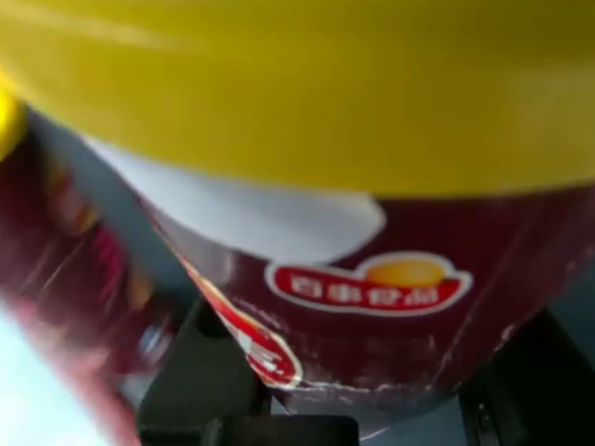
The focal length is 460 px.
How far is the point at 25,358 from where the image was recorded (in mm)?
336

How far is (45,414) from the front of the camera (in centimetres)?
31.4

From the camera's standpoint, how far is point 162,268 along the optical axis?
343 millimetres

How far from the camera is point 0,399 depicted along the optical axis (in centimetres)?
32.6

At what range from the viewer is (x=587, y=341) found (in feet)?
0.991

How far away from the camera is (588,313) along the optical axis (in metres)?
0.313

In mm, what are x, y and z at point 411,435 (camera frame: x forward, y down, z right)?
(274, 127, 68)

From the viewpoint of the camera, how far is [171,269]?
0.341 metres

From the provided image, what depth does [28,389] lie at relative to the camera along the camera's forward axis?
0.325 meters

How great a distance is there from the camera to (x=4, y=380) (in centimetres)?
33.1
